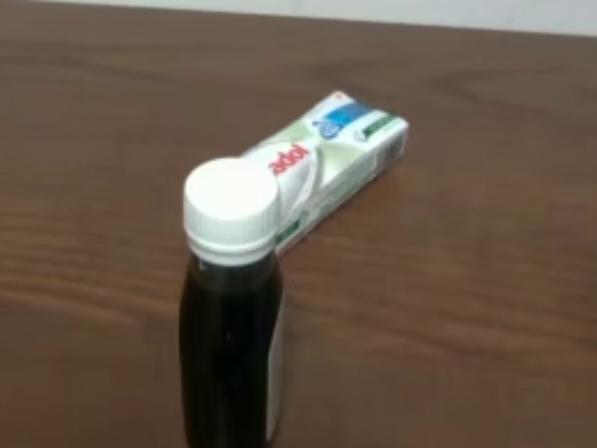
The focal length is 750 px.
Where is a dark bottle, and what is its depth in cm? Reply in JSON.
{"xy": [235, 279], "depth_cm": 23.3}
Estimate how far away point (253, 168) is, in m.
0.237
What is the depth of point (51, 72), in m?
0.531
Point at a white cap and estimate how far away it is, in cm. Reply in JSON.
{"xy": [235, 210], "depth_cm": 22.6}
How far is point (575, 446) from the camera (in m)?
0.281
